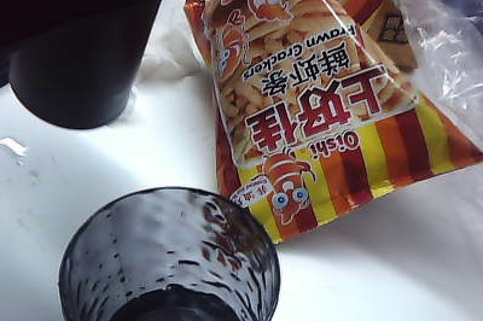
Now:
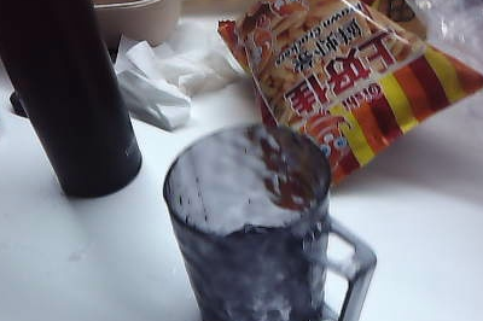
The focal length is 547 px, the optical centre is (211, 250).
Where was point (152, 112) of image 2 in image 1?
hidden
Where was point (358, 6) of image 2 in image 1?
[350, 28]
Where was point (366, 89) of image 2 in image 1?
[341, 137]
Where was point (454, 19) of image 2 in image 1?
[459, 77]
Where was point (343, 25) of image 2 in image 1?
[329, 50]
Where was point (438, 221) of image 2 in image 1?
[392, 307]
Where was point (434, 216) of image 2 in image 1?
[388, 299]
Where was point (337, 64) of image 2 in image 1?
[313, 97]
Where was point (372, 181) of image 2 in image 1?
[326, 241]
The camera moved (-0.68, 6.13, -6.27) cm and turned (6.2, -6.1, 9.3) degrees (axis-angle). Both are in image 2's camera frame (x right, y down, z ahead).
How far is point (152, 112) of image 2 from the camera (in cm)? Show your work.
In image 1: hidden, so can't triangulate
Depth by eye ≈ 45.1 cm
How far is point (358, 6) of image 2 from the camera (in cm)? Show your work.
In image 1: (350, 28)
Lens distortion: small
With the camera's turn undone = (350, 28) rotated by (-6.2, 6.1, -9.3) degrees = (374, 65)
Parallax in y = 65 − 6 = 59 px
Pixels from centre = 65 − 250 = -185 px
Depth = (focal length × move down − pixels from centre × move ahead) ÷ parallax = (547 × 6.13 − (-185) × (-6.27)) ÷ 59 = (3353.11 − 1159.95) ÷ 59 = 2193.16 ÷ 59 = 37.2 cm
